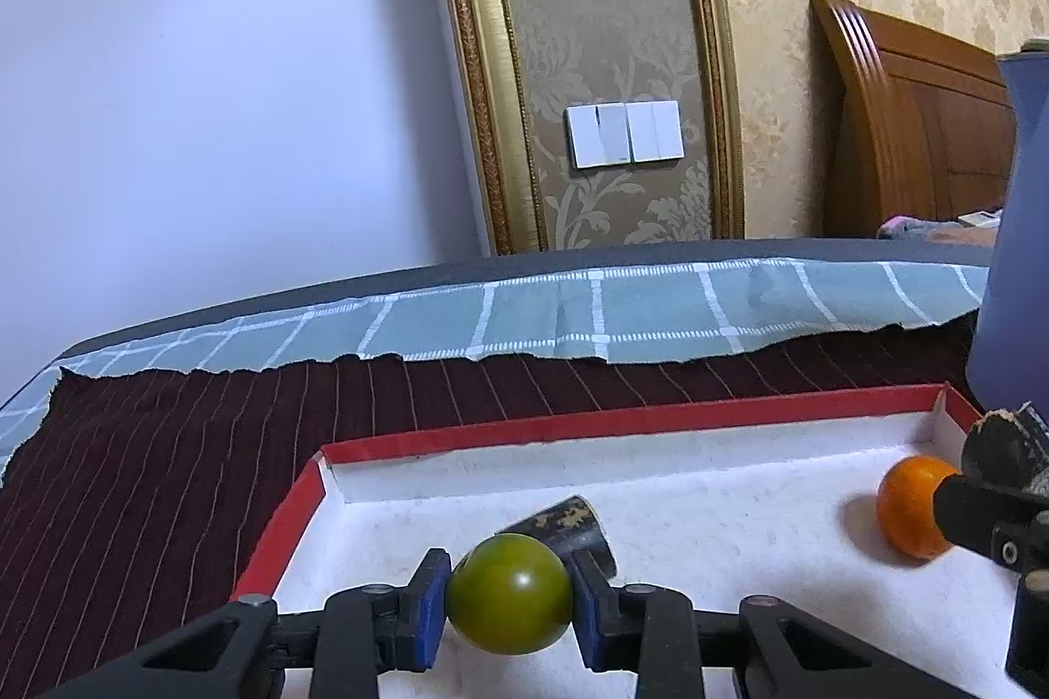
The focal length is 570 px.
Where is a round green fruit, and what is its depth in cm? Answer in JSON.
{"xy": [511, 586], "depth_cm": 12.9}
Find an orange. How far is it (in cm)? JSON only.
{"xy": [907, 489], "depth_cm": 17.6}
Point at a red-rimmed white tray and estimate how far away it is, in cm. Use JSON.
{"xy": [719, 503], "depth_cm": 22.8}
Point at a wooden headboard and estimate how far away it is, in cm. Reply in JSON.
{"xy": [927, 130], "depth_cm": 71.2}
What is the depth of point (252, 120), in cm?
67.0
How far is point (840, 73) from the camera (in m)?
0.73
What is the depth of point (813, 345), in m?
0.31
